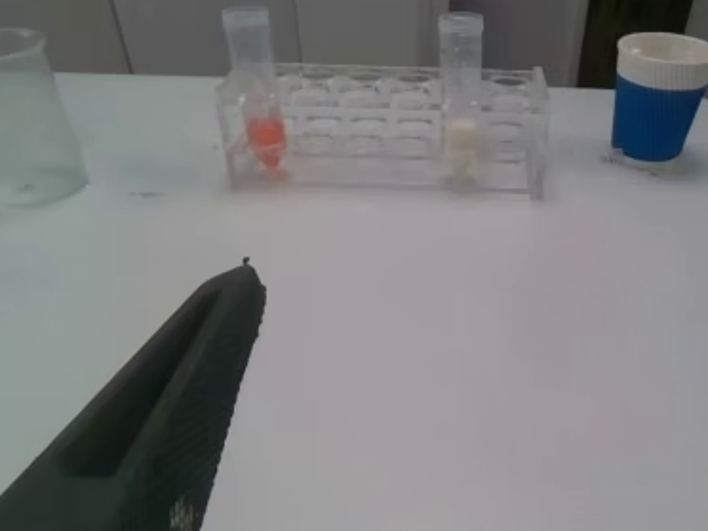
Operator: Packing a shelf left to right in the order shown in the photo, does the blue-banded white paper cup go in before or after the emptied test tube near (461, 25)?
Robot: After
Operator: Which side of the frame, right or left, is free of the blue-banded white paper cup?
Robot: Left
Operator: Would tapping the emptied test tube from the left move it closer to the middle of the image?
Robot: No
